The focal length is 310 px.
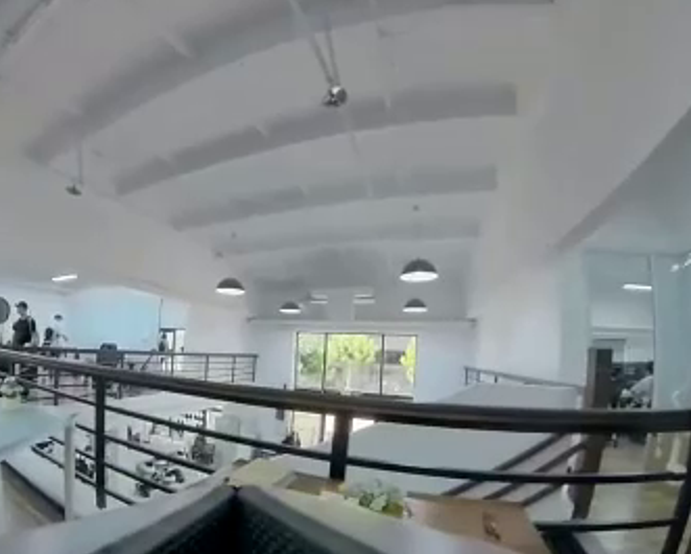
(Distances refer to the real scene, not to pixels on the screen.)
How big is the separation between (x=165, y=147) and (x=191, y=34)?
181.3 cm

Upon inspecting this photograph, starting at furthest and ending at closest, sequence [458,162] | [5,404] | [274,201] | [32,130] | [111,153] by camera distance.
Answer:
[274,201] > [458,162] > [111,153] > [32,130] > [5,404]

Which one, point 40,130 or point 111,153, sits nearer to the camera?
point 40,130

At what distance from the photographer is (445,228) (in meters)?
5.910

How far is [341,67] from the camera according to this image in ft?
9.188

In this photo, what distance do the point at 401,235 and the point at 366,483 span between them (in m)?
5.381

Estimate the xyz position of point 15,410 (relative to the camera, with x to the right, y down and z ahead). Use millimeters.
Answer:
(-1622, 646, 923)

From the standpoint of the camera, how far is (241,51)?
225.1cm

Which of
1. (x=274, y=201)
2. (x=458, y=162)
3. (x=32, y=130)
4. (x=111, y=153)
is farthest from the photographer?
(x=274, y=201)

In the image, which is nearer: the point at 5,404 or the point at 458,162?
the point at 5,404

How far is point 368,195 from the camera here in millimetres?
4898

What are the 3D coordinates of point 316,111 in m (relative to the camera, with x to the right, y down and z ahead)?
(-0.243, -1.817, 3.384)

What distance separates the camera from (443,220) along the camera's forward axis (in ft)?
19.100

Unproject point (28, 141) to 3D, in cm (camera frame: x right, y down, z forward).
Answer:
(-363.0, -188.5, 249.3)

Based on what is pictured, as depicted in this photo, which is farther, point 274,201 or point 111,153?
point 274,201

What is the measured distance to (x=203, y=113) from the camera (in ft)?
10.173

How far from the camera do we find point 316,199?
5.003m

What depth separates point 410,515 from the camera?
74.8 cm

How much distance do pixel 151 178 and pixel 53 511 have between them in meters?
4.260

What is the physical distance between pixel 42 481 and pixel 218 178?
169.83 inches

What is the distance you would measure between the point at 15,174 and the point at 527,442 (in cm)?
638.3

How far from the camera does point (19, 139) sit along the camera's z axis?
239.0 centimetres

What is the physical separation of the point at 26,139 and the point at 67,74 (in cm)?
134.6
